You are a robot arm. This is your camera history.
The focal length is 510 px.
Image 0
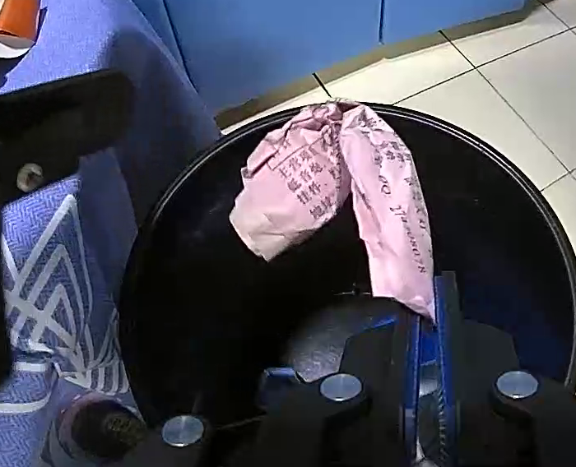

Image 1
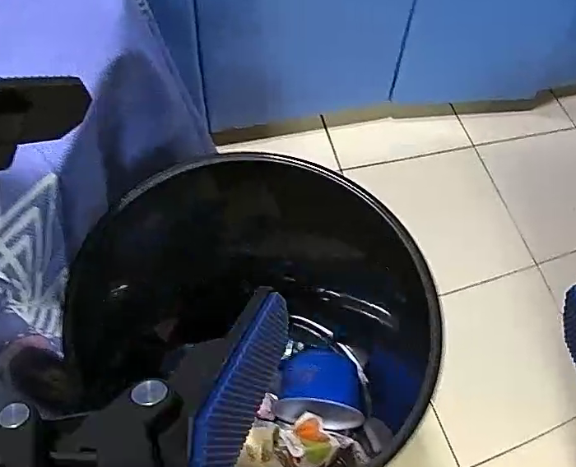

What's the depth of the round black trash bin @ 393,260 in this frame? 31.6 cm
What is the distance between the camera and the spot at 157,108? 35.7 cm
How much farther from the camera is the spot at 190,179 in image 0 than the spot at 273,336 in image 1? 14.8 cm
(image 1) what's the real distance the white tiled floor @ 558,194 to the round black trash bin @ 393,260 81.8 cm
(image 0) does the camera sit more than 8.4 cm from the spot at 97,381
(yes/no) yes
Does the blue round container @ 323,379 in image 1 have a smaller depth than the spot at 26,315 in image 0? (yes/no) no
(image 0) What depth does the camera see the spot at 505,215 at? 25.6 cm
